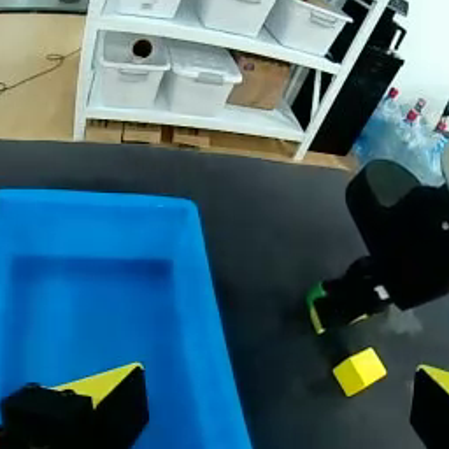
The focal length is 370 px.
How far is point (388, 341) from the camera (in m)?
0.373
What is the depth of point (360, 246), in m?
0.461
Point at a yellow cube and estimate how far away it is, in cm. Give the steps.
Location: (360, 369)
Edges: (338, 384), (379, 359)
Size in pixels = sqrt((379 - 338)**2 + (384 - 359)**2) = 48 px
Actual size ~ 4.3 cm
Distance from the camera = focal length * actual size / size in pixels = 370 * 4.3 / 48 = 33.1 cm
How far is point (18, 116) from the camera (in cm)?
127.3
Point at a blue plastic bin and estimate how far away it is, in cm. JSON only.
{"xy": [88, 285], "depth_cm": 28.0}
